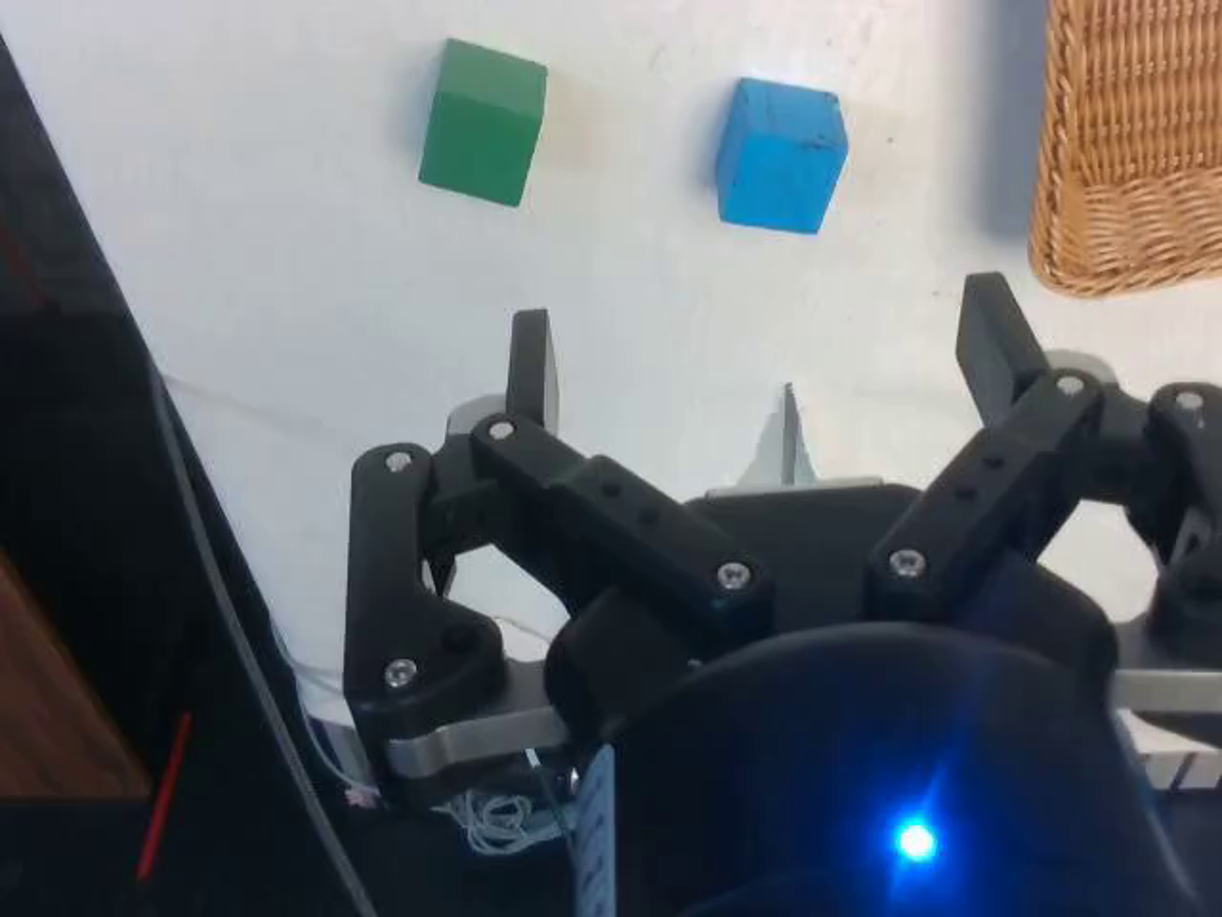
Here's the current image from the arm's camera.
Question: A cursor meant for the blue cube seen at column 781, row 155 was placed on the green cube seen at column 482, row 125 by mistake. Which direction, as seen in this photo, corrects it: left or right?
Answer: right

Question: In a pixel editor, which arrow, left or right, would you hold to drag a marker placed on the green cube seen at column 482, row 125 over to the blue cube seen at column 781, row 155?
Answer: right

